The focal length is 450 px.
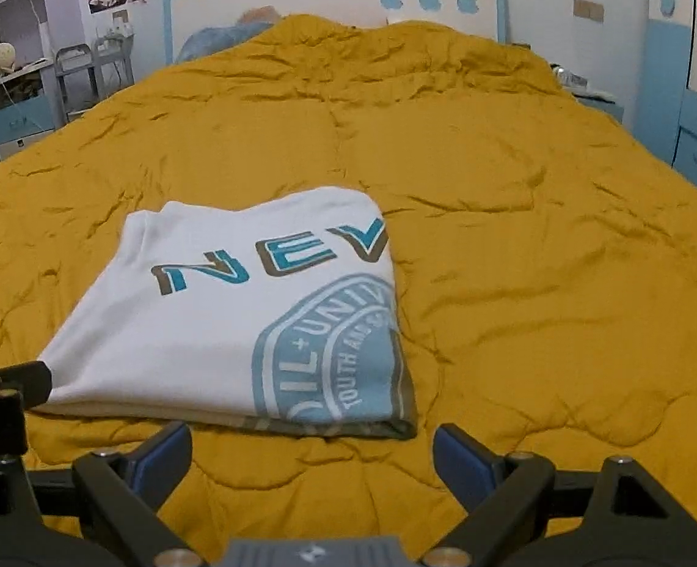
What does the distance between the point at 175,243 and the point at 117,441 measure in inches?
9.03

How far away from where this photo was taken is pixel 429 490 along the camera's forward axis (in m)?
0.20

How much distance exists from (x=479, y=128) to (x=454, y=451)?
2.584 feet

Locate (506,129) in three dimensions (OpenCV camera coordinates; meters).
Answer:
(0.299, -0.291, 0.796)

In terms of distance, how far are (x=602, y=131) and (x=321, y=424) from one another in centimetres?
97.1

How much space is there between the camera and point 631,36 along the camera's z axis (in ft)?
5.49

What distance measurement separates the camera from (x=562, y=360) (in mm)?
262

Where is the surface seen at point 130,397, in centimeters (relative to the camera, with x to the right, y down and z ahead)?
(-11.9, 6.1, 22.5)

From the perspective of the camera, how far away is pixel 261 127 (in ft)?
2.84

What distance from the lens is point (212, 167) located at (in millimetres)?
669

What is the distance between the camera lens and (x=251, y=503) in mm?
191

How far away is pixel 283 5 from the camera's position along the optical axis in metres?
1.78

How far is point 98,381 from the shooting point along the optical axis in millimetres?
228

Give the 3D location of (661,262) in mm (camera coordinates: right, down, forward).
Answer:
(315, -28, 381)

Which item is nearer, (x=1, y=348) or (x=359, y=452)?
(x=359, y=452)

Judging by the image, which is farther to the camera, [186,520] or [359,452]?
[359,452]

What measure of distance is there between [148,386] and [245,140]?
2.161ft

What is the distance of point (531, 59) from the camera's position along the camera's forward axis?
4.867 ft

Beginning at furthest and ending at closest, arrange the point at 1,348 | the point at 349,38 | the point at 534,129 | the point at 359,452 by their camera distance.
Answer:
1. the point at 349,38
2. the point at 534,129
3. the point at 1,348
4. the point at 359,452

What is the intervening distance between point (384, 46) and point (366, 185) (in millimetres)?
1114

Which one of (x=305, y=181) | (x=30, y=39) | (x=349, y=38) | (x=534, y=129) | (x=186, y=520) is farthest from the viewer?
(x=30, y=39)

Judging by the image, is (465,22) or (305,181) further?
(465,22)

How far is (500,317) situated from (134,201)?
498 millimetres
